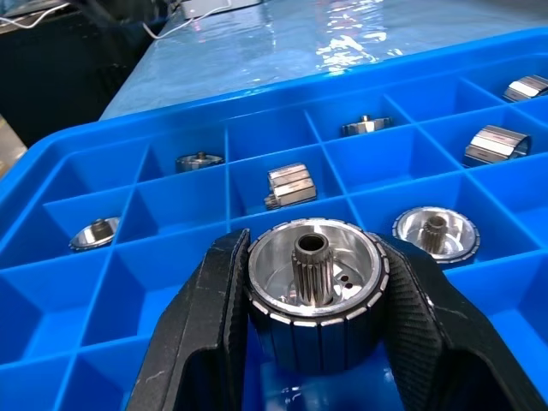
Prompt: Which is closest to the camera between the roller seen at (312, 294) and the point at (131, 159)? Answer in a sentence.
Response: The nearer to the camera, of the roller seen at (312, 294) and the point at (131, 159), is the roller seen at (312, 294).

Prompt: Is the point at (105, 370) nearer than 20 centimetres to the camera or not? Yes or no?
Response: Yes

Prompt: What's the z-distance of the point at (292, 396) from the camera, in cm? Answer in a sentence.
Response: The distance between the lens and the point at (292, 396) is 10.4 centimetres.

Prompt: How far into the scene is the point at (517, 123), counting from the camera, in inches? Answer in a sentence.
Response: From the lens, the point at (517, 123) is about 7.1 inches away.

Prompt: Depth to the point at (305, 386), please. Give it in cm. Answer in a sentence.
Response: The point at (305, 386) sits 10.5 centimetres from the camera.

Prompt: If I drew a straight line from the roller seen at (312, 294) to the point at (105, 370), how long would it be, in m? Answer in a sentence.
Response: The 3D distance between the roller seen at (312, 294) and the point at (105, 370) comes to 0.084 metres.

